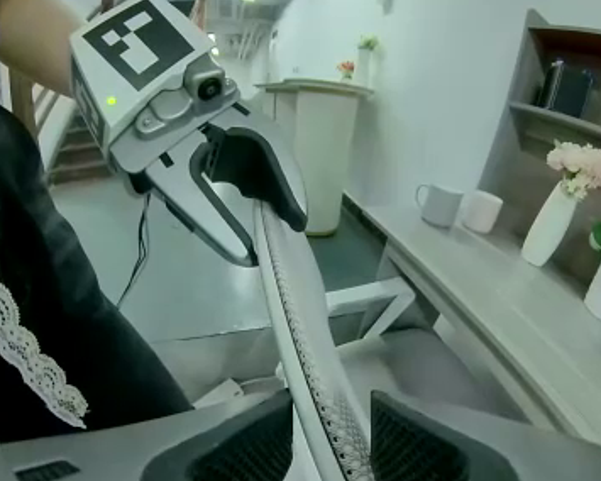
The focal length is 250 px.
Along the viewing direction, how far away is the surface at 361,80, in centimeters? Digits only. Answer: 133.7
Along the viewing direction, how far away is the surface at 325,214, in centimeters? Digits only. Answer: 135.3
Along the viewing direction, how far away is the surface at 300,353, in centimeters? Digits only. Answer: 11.5
